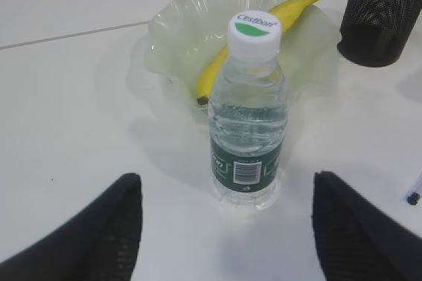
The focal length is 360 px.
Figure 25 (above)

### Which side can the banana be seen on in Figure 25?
right

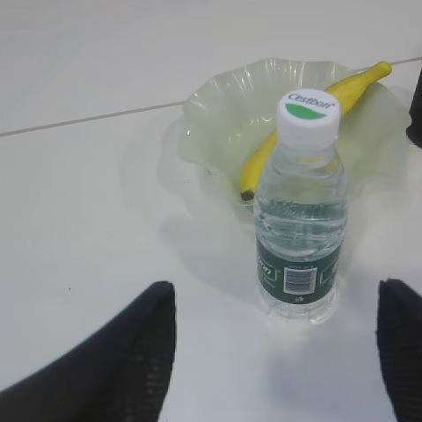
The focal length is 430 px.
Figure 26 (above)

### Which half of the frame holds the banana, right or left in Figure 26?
right

